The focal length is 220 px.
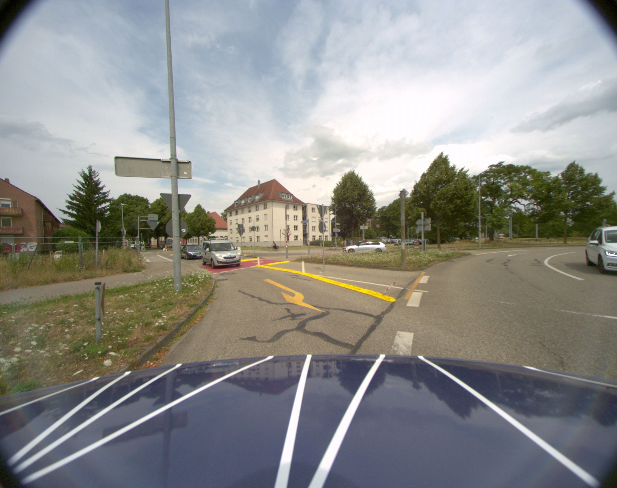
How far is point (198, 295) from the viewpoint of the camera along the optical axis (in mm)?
6731

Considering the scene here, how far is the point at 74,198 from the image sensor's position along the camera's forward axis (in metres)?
44.6

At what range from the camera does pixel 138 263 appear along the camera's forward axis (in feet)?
44.8

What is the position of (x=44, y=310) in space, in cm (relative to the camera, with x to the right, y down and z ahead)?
(-689, 165, 563)

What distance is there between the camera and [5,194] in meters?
32.4

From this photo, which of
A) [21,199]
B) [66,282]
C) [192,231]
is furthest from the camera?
[192,231]

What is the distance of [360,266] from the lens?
1207 centimetres

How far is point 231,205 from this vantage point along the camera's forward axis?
69287mm

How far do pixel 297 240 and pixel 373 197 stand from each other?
3117cm

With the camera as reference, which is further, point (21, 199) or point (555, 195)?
point (21, 199)

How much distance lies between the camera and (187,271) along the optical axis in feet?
43.9

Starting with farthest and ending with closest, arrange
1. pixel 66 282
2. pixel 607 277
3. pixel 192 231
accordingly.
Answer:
pixel 192 231, pixel 66 282, pixel 607 277

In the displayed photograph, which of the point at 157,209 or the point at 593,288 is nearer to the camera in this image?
the point at 593,288

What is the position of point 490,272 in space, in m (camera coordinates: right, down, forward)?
(8.57, 1.24, 10.27)

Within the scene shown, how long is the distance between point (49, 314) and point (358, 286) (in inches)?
337

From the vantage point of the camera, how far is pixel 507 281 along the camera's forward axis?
8154 millimetres

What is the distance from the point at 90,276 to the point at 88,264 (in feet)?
3.55

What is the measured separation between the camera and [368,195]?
31.2 meters

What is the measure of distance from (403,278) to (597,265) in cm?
630

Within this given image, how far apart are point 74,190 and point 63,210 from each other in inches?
190

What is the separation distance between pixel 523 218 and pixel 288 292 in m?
49.3

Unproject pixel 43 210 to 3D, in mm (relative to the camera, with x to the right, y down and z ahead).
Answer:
(-49112, -6549, 40009)
